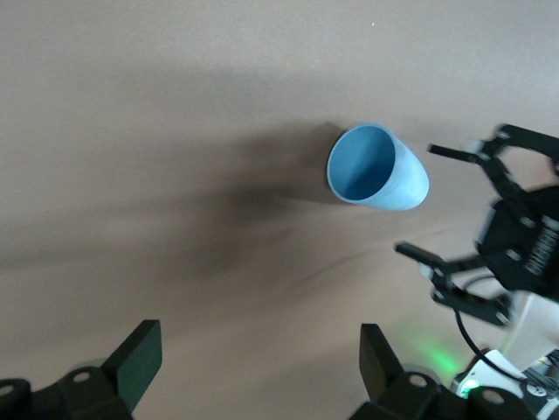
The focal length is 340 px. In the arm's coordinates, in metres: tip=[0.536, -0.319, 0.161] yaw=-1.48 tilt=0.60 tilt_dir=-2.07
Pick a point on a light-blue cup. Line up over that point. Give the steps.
Light-blue cup: at (373, 171)
Going straight down, the gripper lands at: (177, 222)
Gap right in the image: about 0.219 m
Gap up in the image: about 0.013 m
Image right, in the arm's axes = (cos(yaw), sin(yaw)) = (cos(-1.48), sin(-1.48)) = (0.091, -0.996)
Image up, in the arm's axes = (-sin(yaw), cos(yaw)) = (0.996, 0.091)
Move = gap right * image right + gap up * image up = 0.219 * (0.091, -0.996) + 0.013 * (0.996, 0.091) = (0.033, -0.217) m
New position = tip + move = (0.536, -0.319) + (0.033, -0.217) = (0.569, -0.536) m
Length of the move = sqrt(0.033^2 + (-0.217)^2) = 0.219 m
Lined up before moving (within 0.02 m)? 0.219 >= 0.02, so no
